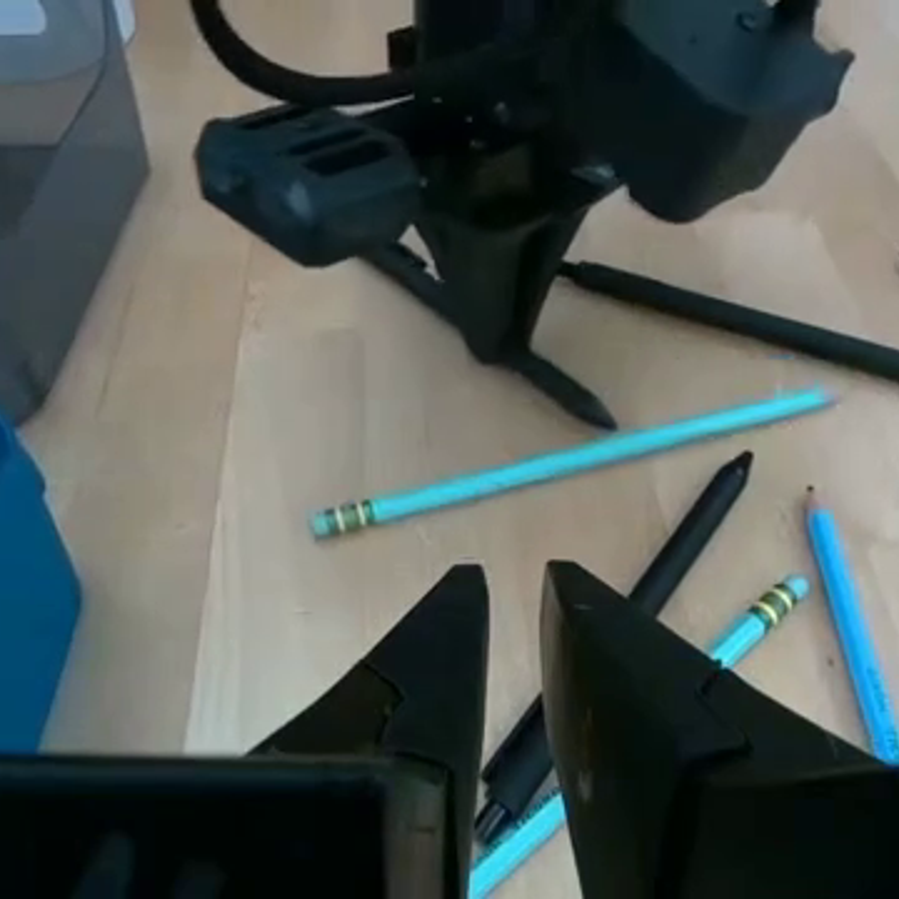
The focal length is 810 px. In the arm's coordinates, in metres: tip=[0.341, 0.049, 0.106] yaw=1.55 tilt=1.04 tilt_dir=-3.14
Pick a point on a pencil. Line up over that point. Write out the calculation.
Pencil: at (820, 523)
Going straight down, the gripper lands at: (503, 831)
Gap right in the picture ~ 0.100 m
Gap up in the picture ~ 0.086 m
Picture right, in the arm's axes = (cos(yaw), sin(yaw)) = (cos(1.55), sin(1.55)) = (0.021, 1.000)
Picture up, in the arm's axes = (-sin(yaw), cos(yaw)) = (-1.000, 0.021)
Move = gap right * picture right + gap up * picture up = 0.100 * (0.021, 1.000) + 0.086 * (-1.000, 0.021) = (-0.084, 0.102) m
Goal = tip + move = (0.341, 0.049) + (-0.084, 0.102) = (0.257, 0.151) m
Distance to move = sqrt((-0.084)**2 + 0.102**2) = 0.132 m
Already lined up (within 0.02 m)? 0.132 >= 0.02, so no
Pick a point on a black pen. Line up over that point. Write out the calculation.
Black pen: at (515, 772)
Going straight down, the gripper lands at: (503, 831)
Gap right in the picture ~ 0.004 m
Gap up in the picture ~ 0.013 m
Picture right, in the arm's axes = (cos(yaw), sin(yaw)) = (cos(1.55), sin(1.55)) = (0.021, 1.000)
Picture up, in the arm's axes = (-sin(yaw), cos(yaw)) = (-1.000, 0.021)
Move = gap right * picture right + gap up * picture up = 0.004 * (0.021, 1.000) + 0.013 * (-1.000, 0.021) = (-0.013, 0.004) m
Goal = tip + move = (0.341, 0.049) + (-0.013, 0.004) = (0.328, 0.053) m
Distance to move = sqrt((-0.013)**2 + 0.004**2) = 0.014 m
Already lined up (within 0.02 m)? 0.014 < 0.02, so yes
